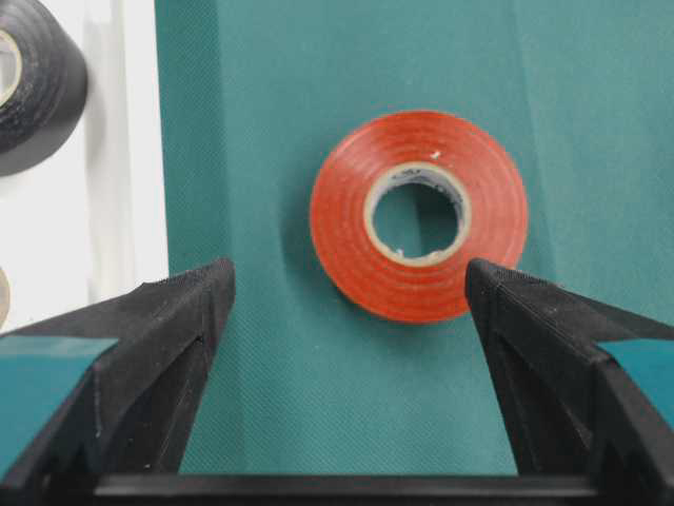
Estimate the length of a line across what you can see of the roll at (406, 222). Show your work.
Real span ≈ 7.3 cm
Opposite edges: (338, 287), (494, 141)
Apparent span = √((494 − 338)² + (287 − 141)²) = 214 px
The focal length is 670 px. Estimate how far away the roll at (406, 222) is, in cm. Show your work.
Depth = focal length × real span ÷ apparent span = 670 × 7.3 ÷ 214 = 22.9 cm
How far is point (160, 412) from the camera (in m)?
0.13
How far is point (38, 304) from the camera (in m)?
0.24
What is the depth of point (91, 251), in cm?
24.8
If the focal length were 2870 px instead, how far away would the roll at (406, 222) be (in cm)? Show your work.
Depth = focal length × real span ÷ apparent span = 2870 × 7.3 ÷ 214 = 97.9 cm
